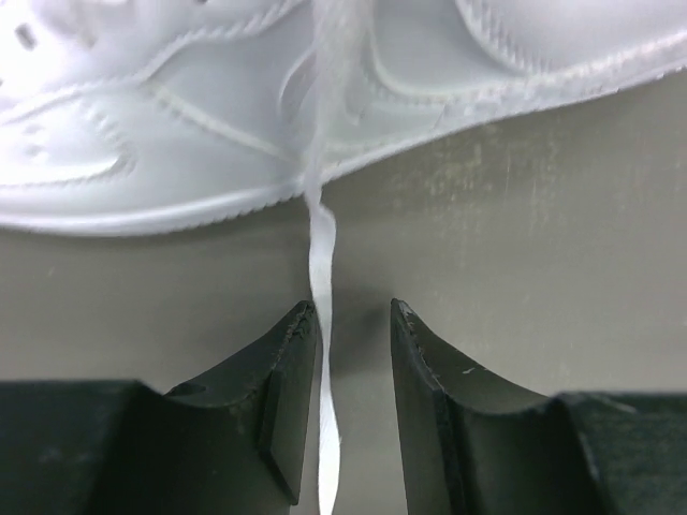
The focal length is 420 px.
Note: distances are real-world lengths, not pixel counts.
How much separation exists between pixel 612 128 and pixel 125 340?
193 mm

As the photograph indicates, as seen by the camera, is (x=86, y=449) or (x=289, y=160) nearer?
(x=86, y=449)

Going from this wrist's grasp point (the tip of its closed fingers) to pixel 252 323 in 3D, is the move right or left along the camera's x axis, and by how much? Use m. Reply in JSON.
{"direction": "left", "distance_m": 0.037}

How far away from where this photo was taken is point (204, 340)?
16.0cm

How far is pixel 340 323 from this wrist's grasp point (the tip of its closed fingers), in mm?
11

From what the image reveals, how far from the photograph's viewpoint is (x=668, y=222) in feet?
0.491

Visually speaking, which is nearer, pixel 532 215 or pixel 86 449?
pixel 86 449

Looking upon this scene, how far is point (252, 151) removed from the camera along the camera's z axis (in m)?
0.094

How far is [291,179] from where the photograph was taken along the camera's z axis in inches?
4.38

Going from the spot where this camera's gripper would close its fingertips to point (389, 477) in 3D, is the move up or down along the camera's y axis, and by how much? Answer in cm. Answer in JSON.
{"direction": "down", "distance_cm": 7.2}

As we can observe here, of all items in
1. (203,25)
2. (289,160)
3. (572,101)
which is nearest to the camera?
(203,25)

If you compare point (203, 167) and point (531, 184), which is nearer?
point (203, 167)

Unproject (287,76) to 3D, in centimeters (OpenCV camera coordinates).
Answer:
(-1.1, -3.2, 7.4)

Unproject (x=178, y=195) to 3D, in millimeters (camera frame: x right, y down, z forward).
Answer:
(-46, -17, 112)

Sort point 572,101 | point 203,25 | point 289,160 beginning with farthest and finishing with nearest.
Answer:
point 572,101
point 289,160
point 203,25

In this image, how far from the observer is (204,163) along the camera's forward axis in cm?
9.9

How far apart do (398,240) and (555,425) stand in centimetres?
11.8

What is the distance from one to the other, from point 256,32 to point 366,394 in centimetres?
13.5

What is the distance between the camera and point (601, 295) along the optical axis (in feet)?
0.510

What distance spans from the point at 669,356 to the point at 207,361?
178 mm

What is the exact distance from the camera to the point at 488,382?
78 mm

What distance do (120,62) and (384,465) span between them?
16.3cm

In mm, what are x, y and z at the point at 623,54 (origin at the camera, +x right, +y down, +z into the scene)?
(81, -61, 123)

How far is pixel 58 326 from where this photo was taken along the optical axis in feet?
0.520

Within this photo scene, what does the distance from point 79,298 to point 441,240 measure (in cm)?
13.6

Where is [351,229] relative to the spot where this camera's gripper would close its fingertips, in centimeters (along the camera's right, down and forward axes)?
(0.0, -3.0, 0.1)

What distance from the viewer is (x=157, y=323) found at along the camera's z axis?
158 mm
